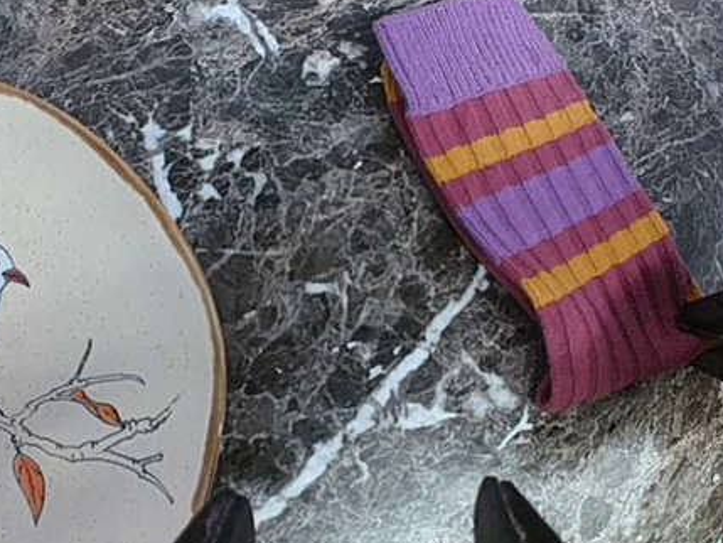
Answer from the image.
Operator: Splitting the image down the middle and listing items per half, on which half's list, left or right, does the round beige plate at 26,390 appear?
Robot: left
Operator: If a tool sits on the left side of the ribbed cloth sock at 536,188 in the camera's view and pushes it sideways, will the ribbed cloth sock at 536,188 move away from the gripper?
Robot: yes
Operator: Going by the picture, should the ribbed cloth sock at 536,188 be shifted right or left to make it more off-centre?
Robot: right
